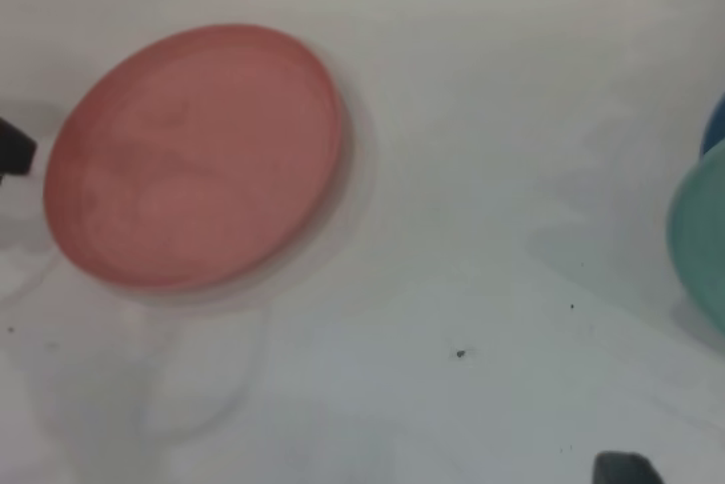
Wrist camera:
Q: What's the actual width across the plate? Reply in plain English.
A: 20 cm or so.
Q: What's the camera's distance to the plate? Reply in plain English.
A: It's about 52 cm away.
